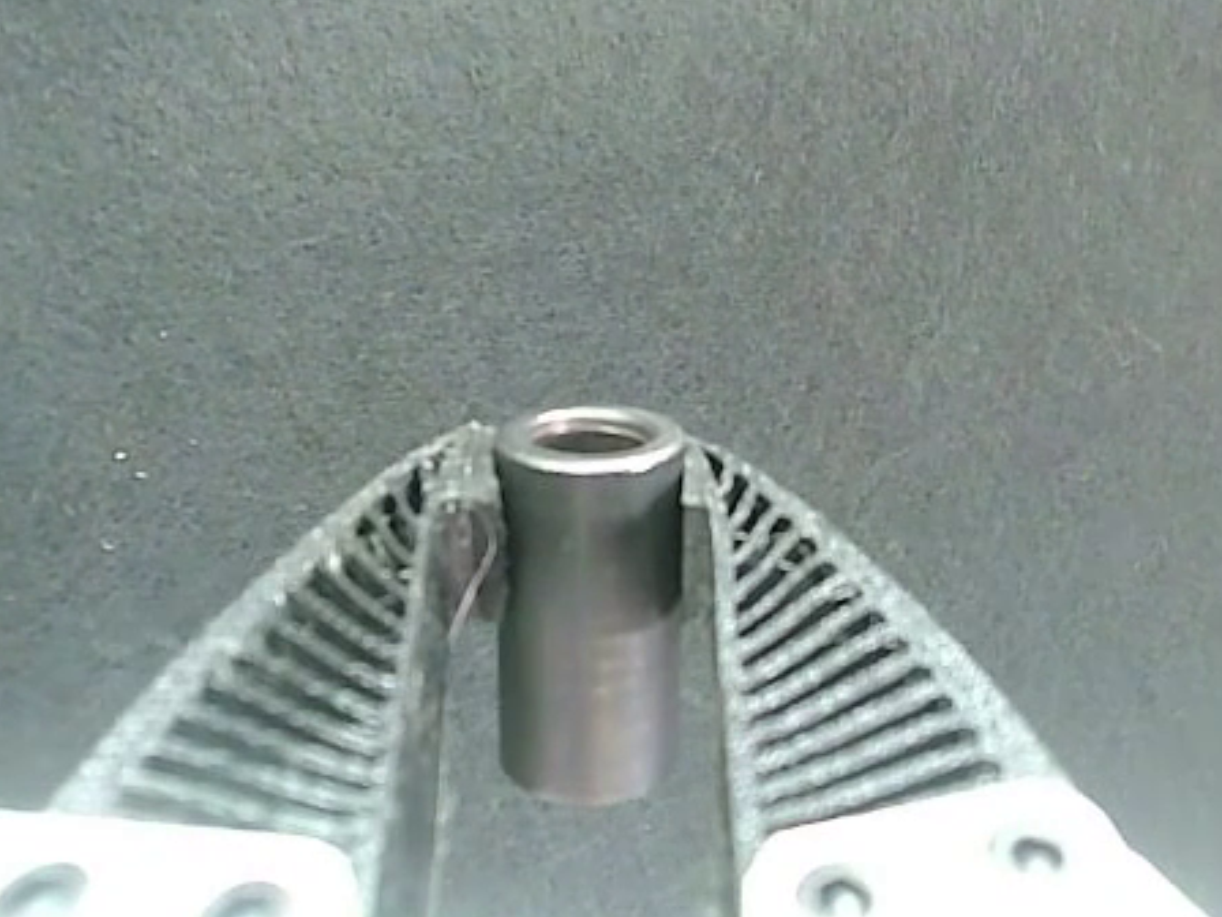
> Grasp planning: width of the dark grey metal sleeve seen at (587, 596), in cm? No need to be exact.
2 cm
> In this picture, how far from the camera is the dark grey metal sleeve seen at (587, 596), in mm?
125 mm
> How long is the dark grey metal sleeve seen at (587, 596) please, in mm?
42 mm
